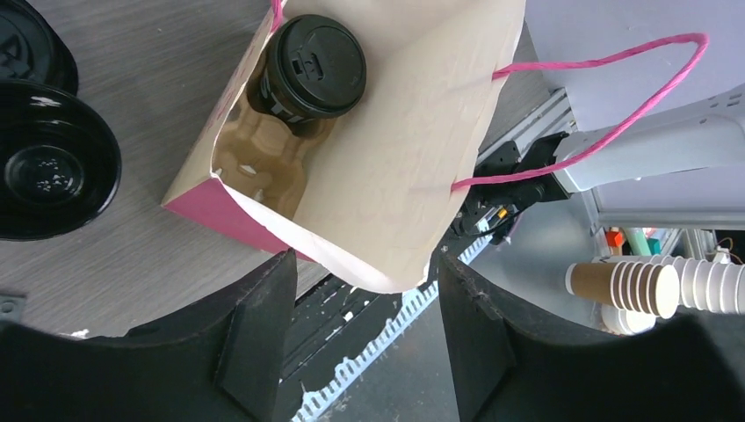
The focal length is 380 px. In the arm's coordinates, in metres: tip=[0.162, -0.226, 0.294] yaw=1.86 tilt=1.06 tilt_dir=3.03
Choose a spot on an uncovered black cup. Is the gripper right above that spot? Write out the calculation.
Uncovered black cup: pixel (61, 157)
Going straight down, the gripper lands at: (322, 254)
Gap right in the picture ≈ -0.118 m
Gap up in the picture ≈ 0.069 m
Picture right, in the arm's axes = (cos(yaw), sin(yaw)) = (cos(1.86), sin(1.86)) = (-0.285, 0.958)
Picture up, in the arm's axes = (-sin(yaw), cos(yaw)) = (-0.958, -0.285)
Move = gap right × picture right + gap up × picture up = -0.118 × (-0.285, 0.958) + 0.069 × (-0.958, -0.285) = (-0.032, -0.133) m
Goal = tip + move = (0.162, -0.226) + (-0.032, -0.133) = (0.130, -0.359) m
Distance to move = √((-0.032)² + (-0.133)²) = 0.137 m
Lined up (within 0.02 m)? 0.137 ≥ 0.02, so no
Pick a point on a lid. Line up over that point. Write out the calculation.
Lid: pixel (321, 57)
Going straight down, the gripper lands at: (322, 254)
Gap right in the picture ≈ 0.059 m
Gap up in the picture ≈ 0.161 m
Picture right, in the arm's axes = (cos(yaw), sin(yaw)) = (cos(1.86), sin(1.86)) = (-0.285, 0.958)
Picture up, in the arm's axes = (-sin(yaw), cos(yaw)) = (-0.958, -0.285)
Move = gap right × picture right + gap up × picture up = 0.059 × (-0.285, 0.958) + 0.161 × (-0.958, -0.285) = (-0.171, 0.011) m
Goal = tip + move = (0.162, -0.226) + (-0.171, 0.011) = (-0.009, -0.215) m
Distance to move = √((-0.171)² + 0.011²) = 0.171 m
Lined up already (within 0.02 m)? 0.171 ≥ 0.02, so no
